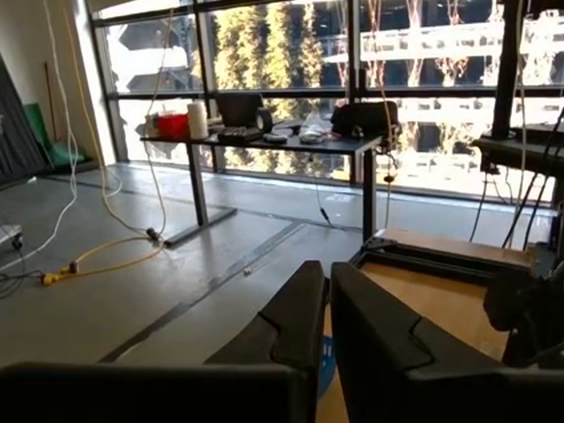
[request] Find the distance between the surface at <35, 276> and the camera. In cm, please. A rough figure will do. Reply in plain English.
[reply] Seen from the camera, the surface at <35, 276> lies at a depth of 266 cm.
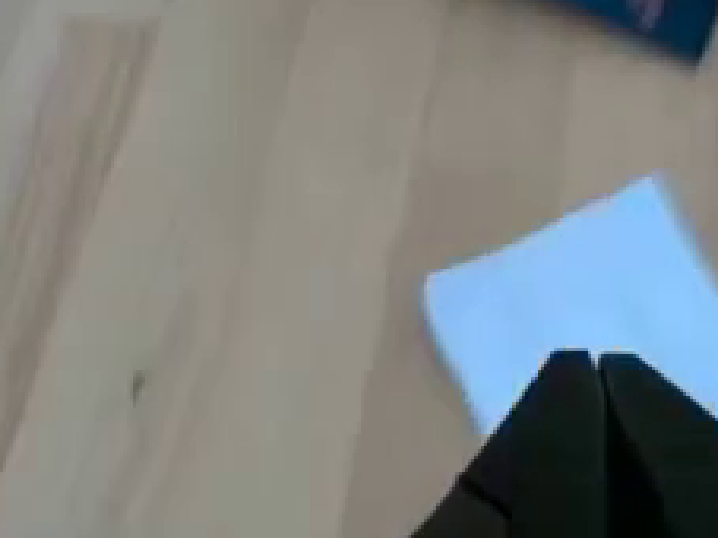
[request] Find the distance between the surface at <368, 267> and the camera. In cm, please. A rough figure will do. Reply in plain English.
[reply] Seen from the camera, the surface at <368, 267> lies at a depth of 31 cm.
